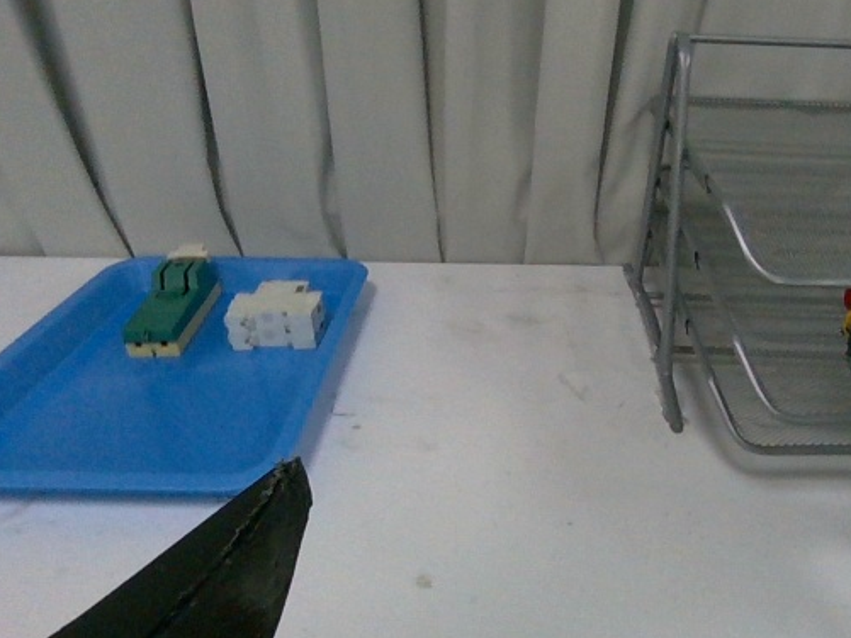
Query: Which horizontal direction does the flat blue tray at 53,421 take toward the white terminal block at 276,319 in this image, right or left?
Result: right
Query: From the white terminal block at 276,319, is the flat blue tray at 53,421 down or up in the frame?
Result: down
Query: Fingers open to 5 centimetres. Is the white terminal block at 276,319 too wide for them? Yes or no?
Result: yes
